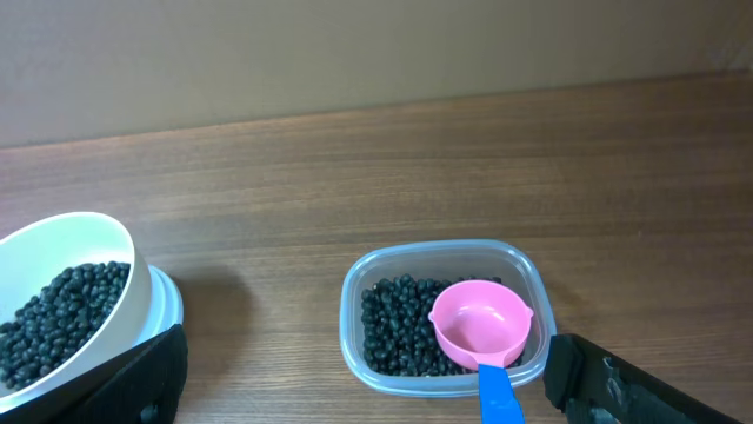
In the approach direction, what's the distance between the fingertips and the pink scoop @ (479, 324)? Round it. 18 centimetres
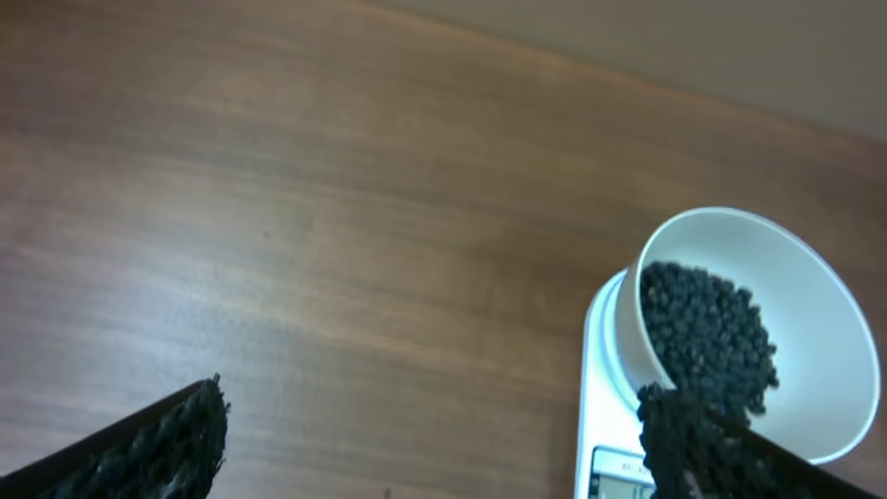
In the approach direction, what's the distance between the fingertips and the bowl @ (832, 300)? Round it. 20 centimetres
